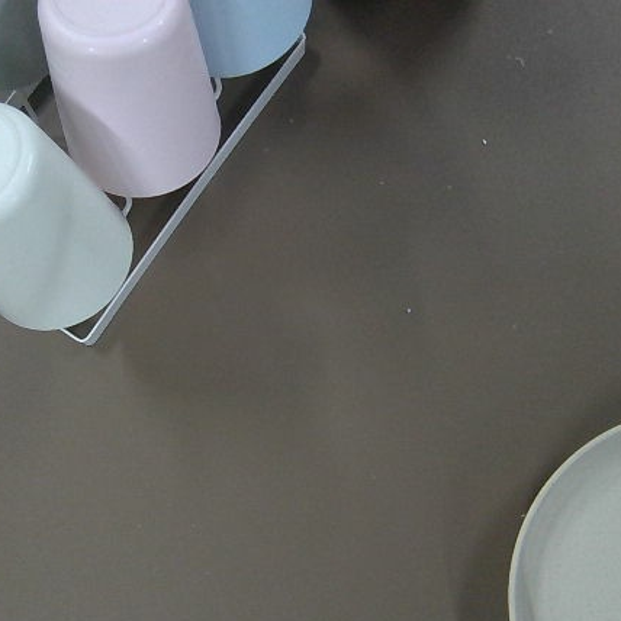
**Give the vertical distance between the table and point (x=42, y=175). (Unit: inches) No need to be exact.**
6 inches

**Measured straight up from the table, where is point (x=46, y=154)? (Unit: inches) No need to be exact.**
6 inches

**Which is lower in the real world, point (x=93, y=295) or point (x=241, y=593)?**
point (x=241, y=593)

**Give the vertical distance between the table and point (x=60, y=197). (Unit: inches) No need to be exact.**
6 inches

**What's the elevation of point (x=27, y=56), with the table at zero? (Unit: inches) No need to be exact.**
4 inches

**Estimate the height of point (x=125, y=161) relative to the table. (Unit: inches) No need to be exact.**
4 inches

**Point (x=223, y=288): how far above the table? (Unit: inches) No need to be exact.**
0 inches

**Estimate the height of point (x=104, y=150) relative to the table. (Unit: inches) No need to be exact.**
5 inches

